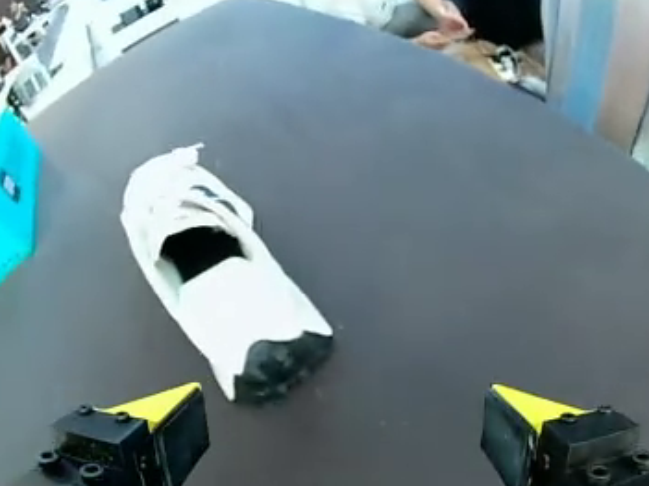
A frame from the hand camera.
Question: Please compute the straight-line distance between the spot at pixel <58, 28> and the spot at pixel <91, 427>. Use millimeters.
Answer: 4283 mm

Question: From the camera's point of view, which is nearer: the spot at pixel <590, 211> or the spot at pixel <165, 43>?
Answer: the spot at pixel <590, 211>

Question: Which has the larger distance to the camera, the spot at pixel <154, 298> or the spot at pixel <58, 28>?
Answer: the spot at pixel <58, 28>

